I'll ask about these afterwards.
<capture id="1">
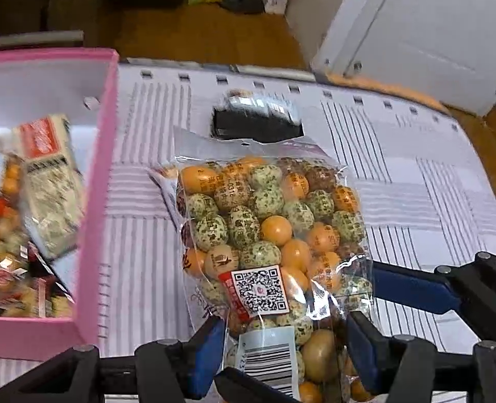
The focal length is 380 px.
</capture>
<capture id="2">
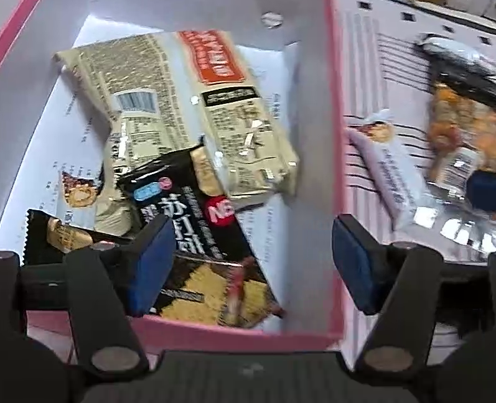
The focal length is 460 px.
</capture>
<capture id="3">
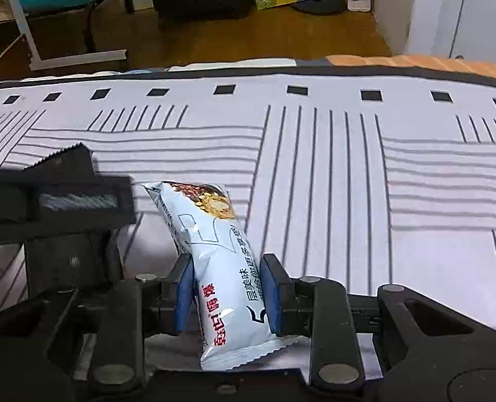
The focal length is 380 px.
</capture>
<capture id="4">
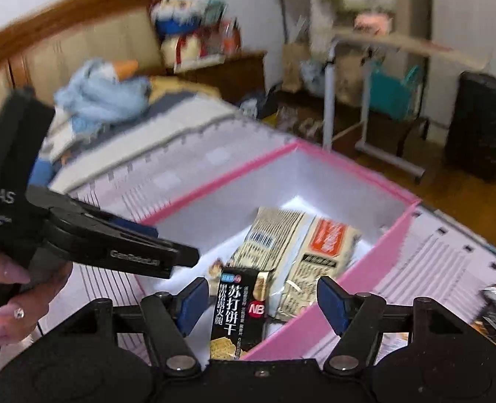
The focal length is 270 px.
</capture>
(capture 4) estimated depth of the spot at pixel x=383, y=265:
0.286 meters
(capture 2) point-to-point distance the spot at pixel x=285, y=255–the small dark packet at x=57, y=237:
0.142 meters
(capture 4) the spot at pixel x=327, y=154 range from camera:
0.365 meters
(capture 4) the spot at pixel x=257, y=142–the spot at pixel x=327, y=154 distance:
0.286 meters
